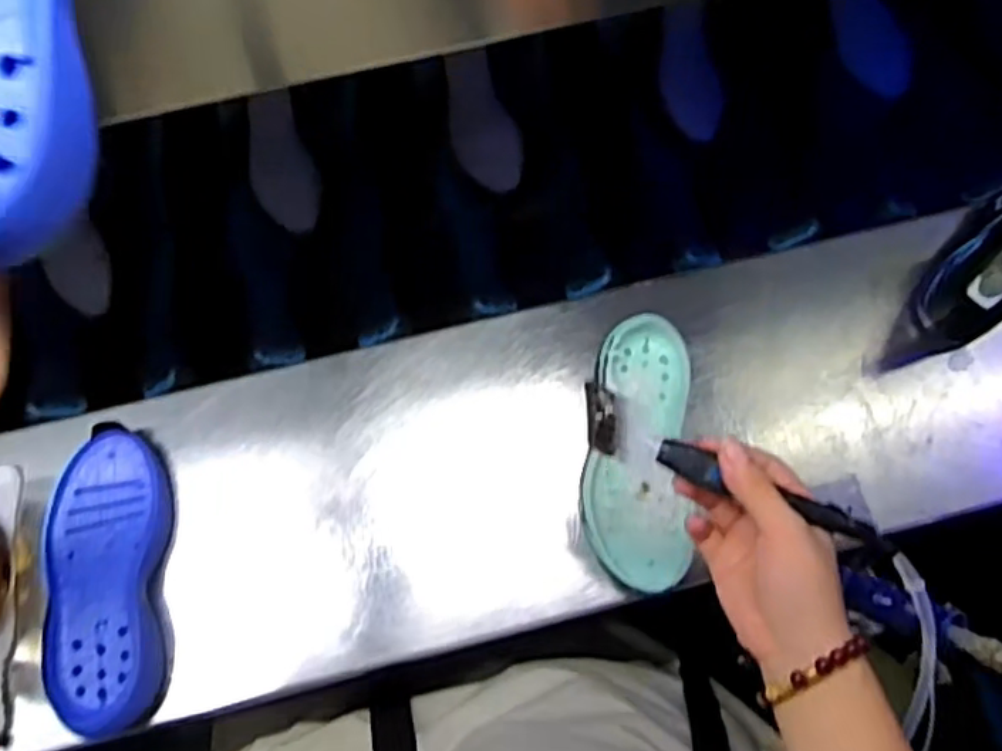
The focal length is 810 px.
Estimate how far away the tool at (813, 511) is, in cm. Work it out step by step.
Opposite edges: (659, 450), (894, 553)
Real span across the view ≈ 13.7 cm
Span in the image = √((894 - 659)² + (553 - 450)²) = 257 px
Depth = focal length × real span / span in the image = 810 × 13.7 / 257 = 43.2 cm
